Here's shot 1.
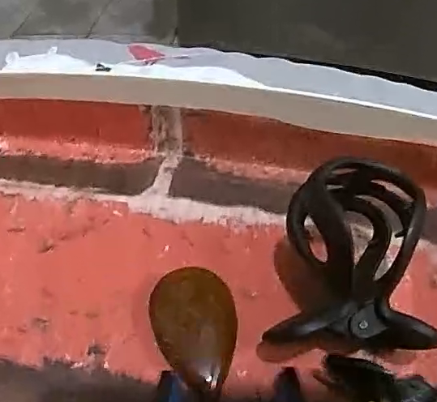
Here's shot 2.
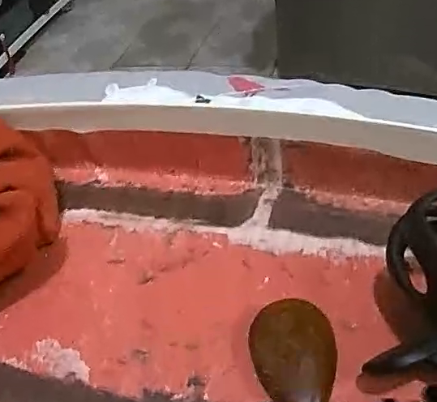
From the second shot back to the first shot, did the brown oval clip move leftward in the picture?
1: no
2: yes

2

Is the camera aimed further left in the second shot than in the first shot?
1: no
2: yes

2

